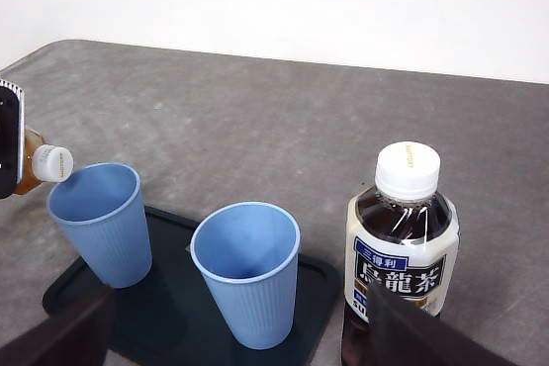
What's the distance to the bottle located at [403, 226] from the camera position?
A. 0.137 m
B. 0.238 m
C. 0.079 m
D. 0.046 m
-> B
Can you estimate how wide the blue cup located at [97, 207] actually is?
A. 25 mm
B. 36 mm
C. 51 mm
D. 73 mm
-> D
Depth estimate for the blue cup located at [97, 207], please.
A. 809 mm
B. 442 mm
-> B
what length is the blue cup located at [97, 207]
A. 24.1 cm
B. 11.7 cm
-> B
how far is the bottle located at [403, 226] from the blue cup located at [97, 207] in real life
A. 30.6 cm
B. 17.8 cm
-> A
